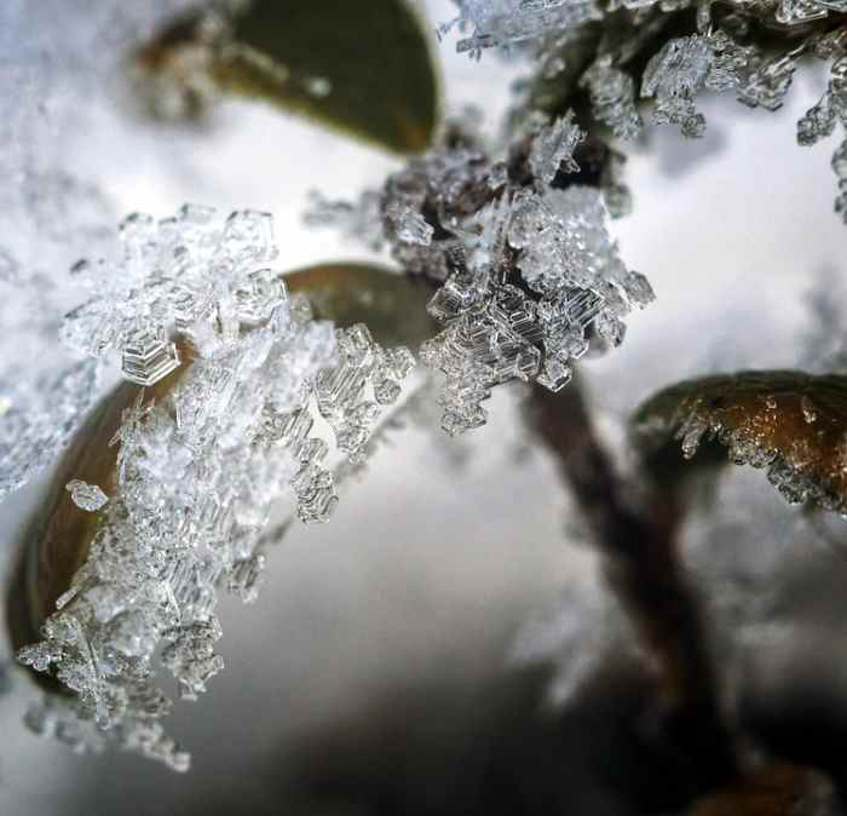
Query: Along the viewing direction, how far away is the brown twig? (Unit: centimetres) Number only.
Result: 4.4
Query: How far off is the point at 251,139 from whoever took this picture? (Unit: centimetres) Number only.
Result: 5.3
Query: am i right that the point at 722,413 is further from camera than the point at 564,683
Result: no
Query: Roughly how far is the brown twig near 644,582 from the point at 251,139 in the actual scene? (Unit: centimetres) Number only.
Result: 2.2
